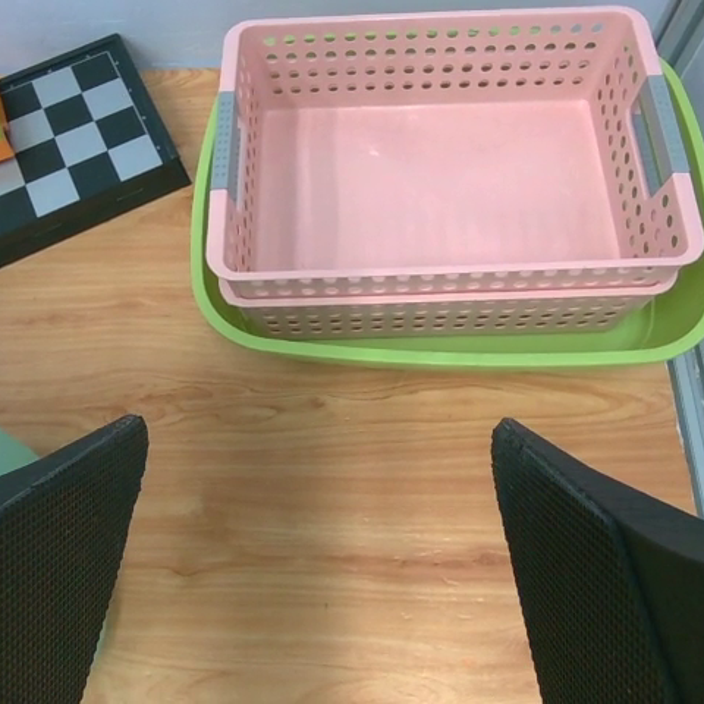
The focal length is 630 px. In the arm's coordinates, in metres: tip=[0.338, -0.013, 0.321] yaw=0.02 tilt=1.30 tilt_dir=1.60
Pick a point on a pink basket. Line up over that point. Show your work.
Pink basket: at (449, 150)
Where the gripper would land: (352, 566)
Offset right in the picture ≈ 0.081 m
Offset up in the picture ≈ 0.310 m
Picture right, in the arm's axes = (cos(yaw), sin(yaw)) = (cos(0.02), sin(0.02)) = (1.000, 0.020)
Picture up, in the arm's axes = (-sin(yaw), cos(yaw)) = (-0.020, 1.000)
Move = offset right × picture right + offset up × picture up = 0.081 × (1.000, 0.020) + 0.310 × (-0.020, 1.000) = (0.075, 0.312) m
Target = tip + move = (0.338, -0.013) + (0.075, 0.312) = (0.413, 0.299) m
Distance to move = √(0.075² + 0.312²) = 0.321 m
Already lined up (within 0.02 m)? 0.321 ≥ 0.02, so no
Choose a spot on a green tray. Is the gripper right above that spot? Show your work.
Green tray: at (665, 329)
Where the gripper would land: (352, 566)
Offset right in the picture ≈ 0.219 m
Offset up in the picture ≈ 0.151 m
Picture right, in the arm's axes = (cos(yaw), sin(yaw)) = (cos(0.02), sin(0.02)) = (1.000, 0.020)
Picture up, in the arm's axes = (-sin(yaw), cos(yaw)) = (-0.020, 1.000)
Move = offset right × picture right + offset up × picture up = 0.219 × (1.000, 0.020) + 0.151 × (-0.020, 1.000) = (0.216, 0.155) m
Target = tip + move = (0.338, -0.013) + (0.216, 0.155) = (0.554, 0.142) m
Distance to move = √(0.216² + 0.155²) = 0.266 m
Lined up (within 0.02 m)? 0.266 ≥ 0.02, so no
